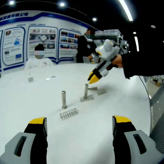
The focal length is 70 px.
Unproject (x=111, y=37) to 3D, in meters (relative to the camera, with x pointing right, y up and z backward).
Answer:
(1.107, 1.622, -2.118)

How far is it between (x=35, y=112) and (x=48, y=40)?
223.5cm

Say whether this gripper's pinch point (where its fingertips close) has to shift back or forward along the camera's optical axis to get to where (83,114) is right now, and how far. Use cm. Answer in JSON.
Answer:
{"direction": "forward", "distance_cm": 8.0}

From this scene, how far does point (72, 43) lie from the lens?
7.800ft

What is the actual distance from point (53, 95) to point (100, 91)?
21.0 cm

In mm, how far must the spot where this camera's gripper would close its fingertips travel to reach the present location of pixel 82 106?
113

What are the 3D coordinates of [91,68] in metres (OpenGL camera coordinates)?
(0.125, 0.182, -0.939)

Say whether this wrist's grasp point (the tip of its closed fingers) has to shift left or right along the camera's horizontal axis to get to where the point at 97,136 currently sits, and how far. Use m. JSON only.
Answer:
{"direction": "right", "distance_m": 0.039}

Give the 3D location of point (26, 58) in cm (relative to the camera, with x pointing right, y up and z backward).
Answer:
(-148.3, 66.2, -146.9)

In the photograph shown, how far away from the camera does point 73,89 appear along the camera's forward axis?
0.341m

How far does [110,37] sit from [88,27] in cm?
118.2

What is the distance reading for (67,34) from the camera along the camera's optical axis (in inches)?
82.20

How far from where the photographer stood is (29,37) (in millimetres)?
1296

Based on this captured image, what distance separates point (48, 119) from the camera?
0.520ft

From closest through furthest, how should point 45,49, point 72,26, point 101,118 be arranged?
point 101,118, point 45,49, point 72,26

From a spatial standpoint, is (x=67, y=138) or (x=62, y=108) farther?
(x=62, y=108)

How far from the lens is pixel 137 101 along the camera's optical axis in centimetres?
25.8

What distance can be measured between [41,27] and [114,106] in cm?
239.8

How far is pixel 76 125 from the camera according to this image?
0.154 meters

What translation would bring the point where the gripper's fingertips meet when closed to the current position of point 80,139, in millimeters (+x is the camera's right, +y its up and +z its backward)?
(0, -60, -4)

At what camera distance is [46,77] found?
1.535 ft

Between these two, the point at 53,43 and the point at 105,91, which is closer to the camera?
the point at 105,91

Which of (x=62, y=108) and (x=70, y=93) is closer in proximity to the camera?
(x=62, y=108)

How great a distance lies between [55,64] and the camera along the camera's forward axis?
7.260ft

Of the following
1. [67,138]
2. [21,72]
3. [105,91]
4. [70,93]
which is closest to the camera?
[67,138]

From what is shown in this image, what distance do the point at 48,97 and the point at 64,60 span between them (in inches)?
92.76

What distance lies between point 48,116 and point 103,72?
9.66 inches
